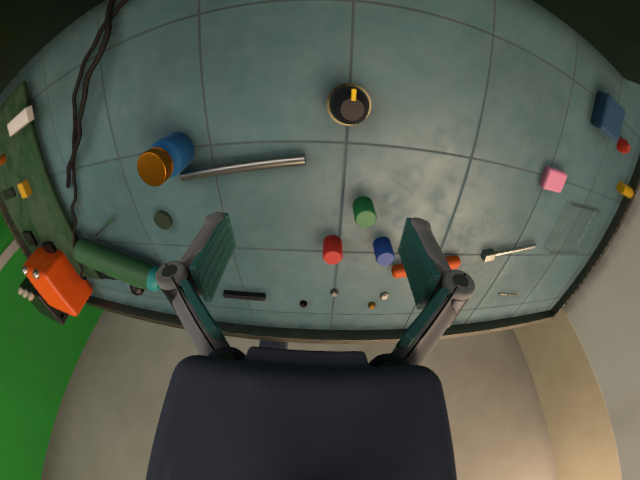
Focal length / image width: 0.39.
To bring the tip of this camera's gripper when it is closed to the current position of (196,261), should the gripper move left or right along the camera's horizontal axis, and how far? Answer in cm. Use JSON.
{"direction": "left", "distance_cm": 5.2}

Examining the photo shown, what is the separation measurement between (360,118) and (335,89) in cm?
5.4

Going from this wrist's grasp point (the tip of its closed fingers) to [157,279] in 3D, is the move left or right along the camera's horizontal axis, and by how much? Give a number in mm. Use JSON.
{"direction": "left", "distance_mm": 66}

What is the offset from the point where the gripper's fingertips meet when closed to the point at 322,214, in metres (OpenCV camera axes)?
(0.006, -0.032, 0.223)

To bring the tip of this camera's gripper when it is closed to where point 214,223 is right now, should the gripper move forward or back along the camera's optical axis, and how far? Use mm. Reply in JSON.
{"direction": "back", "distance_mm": 17}

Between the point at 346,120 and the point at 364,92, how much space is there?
53mm

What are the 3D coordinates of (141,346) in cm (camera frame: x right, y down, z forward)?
(-148.3, 88.5, 154.8)

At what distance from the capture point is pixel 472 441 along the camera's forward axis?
1.040m

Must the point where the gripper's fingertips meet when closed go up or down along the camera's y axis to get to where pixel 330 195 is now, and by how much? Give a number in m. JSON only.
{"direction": "up", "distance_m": 0.057}

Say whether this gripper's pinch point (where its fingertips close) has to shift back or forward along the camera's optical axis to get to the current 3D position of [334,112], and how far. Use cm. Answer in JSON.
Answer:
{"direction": "forward", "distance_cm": 9.9}

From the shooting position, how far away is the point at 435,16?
17.9cm

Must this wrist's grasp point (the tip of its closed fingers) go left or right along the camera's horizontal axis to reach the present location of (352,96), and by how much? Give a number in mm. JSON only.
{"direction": "right", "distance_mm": 33}

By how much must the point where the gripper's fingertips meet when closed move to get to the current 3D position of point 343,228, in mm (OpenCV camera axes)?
(38, -13, 238)

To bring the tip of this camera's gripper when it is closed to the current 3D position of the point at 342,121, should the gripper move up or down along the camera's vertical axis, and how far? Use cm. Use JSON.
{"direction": "up", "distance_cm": 11.9}

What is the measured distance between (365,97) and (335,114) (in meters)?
0.037

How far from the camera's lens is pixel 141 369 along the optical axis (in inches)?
54.80

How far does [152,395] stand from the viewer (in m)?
1.253

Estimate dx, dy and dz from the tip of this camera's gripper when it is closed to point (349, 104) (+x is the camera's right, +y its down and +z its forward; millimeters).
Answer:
(31, -131, 85)

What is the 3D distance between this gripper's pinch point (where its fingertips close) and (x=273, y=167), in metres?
0.194

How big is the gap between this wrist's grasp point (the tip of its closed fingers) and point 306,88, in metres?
0.205
